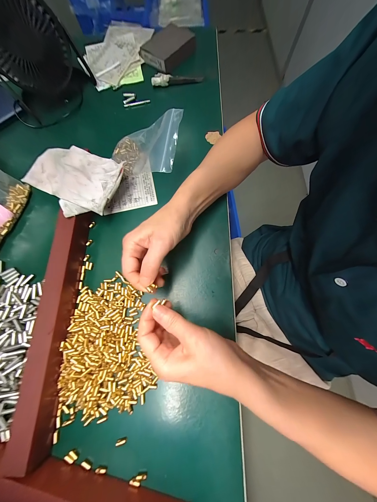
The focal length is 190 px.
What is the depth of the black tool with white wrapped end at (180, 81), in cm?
37.4
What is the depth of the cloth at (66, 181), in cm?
29.2
